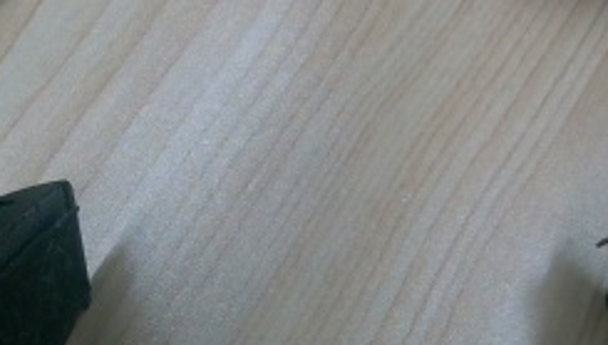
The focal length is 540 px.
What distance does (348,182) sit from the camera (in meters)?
0.10

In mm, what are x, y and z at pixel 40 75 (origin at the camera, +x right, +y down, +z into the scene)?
(-56, -20, 116)

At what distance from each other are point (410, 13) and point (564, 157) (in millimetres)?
46

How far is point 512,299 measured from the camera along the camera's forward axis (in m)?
0.10

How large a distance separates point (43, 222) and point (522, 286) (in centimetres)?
8.0

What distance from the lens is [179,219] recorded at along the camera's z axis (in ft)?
0.33

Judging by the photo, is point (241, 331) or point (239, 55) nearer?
point (241, 331)

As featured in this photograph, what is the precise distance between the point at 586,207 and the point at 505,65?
3.5 centimetres

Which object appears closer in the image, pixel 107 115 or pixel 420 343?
pixel 420 343

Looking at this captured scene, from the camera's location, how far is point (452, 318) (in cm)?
9.4

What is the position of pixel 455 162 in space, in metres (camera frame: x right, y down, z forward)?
(0.030, -0.002, 0.107)

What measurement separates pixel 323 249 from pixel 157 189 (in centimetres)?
3.4

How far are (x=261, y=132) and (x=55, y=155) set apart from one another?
0.04 m

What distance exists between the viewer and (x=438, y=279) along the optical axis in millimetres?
97

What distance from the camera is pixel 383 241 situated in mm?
100

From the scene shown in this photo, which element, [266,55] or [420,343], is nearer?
[420,343]

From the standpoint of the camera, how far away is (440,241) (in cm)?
10.0

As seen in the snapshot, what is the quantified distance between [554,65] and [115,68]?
9.4 centimetres

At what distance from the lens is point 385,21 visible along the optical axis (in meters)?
0.12

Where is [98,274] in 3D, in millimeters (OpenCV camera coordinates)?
(-37, 19, 97)

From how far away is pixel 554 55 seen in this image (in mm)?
119
